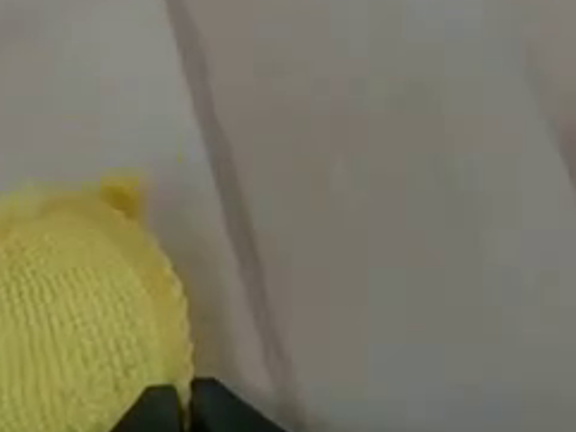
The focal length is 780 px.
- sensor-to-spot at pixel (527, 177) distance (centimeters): 9.7
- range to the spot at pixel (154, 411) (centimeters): 9.1
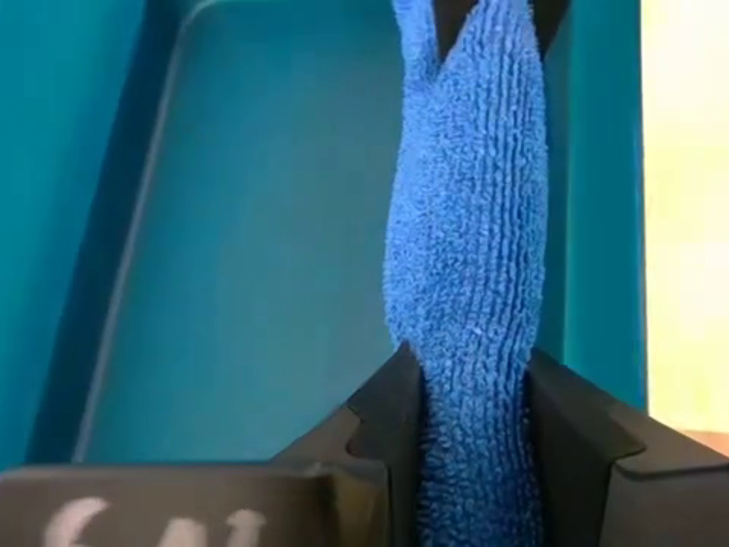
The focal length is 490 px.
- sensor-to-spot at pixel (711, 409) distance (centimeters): 12.3
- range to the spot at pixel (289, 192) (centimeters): 17.2
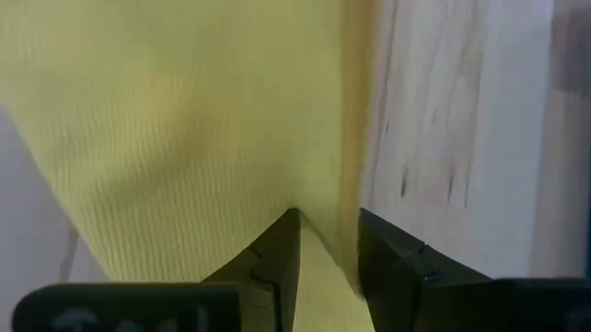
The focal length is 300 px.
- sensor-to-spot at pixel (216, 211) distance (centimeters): 12.6
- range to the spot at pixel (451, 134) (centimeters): 15.7
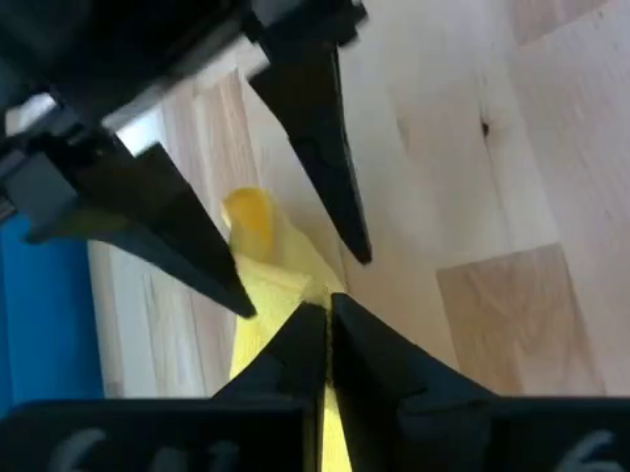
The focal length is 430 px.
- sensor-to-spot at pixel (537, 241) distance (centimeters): 15.8
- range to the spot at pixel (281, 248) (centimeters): 15.0
